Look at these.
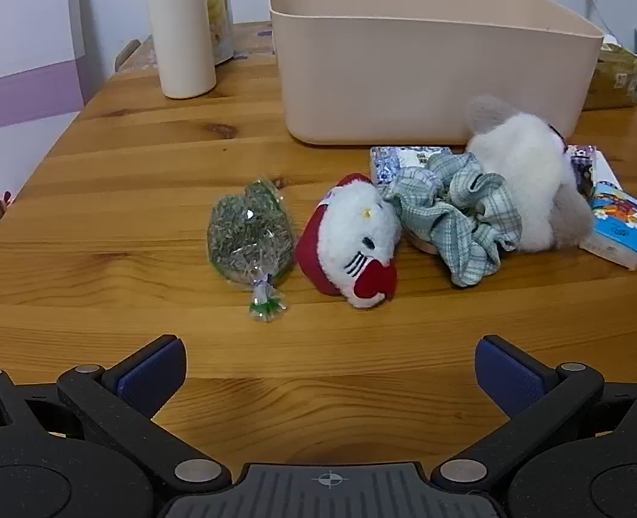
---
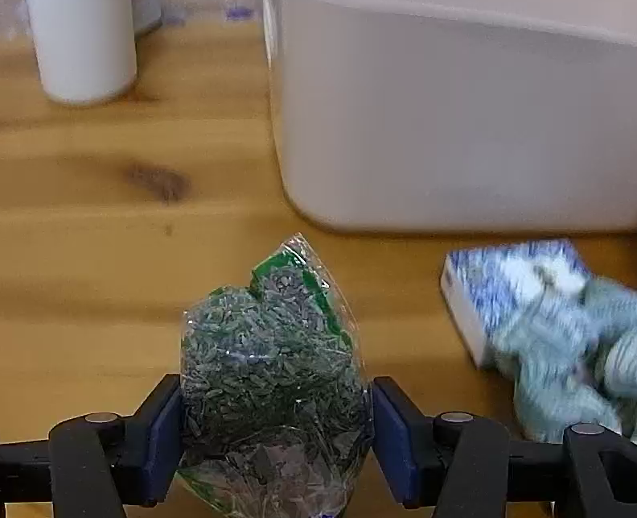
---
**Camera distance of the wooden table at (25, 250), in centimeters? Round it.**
26 centimeters

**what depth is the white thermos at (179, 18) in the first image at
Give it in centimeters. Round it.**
40 centimeters

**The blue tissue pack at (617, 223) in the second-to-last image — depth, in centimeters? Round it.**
27 centimeters

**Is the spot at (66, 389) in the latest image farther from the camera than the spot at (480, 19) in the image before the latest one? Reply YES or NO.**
NO

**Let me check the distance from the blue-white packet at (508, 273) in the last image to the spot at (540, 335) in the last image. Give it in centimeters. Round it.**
5 centimeters

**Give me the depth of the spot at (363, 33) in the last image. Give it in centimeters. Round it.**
20 centimeters

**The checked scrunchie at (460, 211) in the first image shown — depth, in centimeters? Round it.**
25 centimeters

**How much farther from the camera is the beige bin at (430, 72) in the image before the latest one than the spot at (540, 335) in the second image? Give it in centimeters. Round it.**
12 centimeters

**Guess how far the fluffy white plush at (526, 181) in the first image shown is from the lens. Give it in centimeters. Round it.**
25 centimeters

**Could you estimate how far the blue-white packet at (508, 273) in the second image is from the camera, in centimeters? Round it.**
24 centimeters

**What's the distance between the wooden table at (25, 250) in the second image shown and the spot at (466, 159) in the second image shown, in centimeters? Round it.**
20 centimeters

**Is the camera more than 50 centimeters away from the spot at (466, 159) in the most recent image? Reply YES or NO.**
NO

